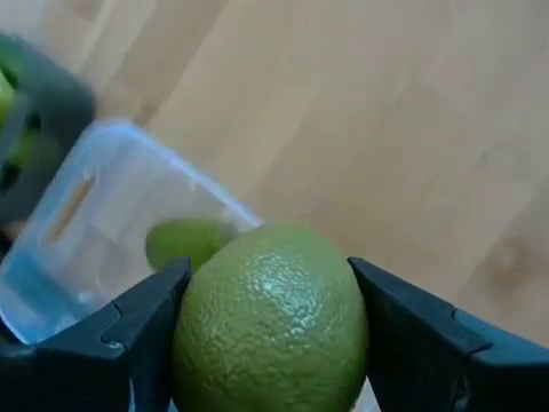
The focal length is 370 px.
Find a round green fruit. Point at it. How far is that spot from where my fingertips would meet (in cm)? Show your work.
Where the fingertips would meet: at (257, 274), depth ≈ 11.0 cm
Round green fruit: at (268, 321), depth ≈ 7.2 cm
Ahead = object depth − fingertip depth = 7.2 − 11.0 = -3.8 cm
Right of the fingertips ≈ -0.1 cm
Down from the fingertips ≈ 0.3 cm
Distance = √(ahead² + right² + down²) = √((-3.8)² + (-0.1)² + 0.3²) = 3.8 cm
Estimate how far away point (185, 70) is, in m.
0.27
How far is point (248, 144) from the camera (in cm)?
26.1
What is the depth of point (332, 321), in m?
0.07
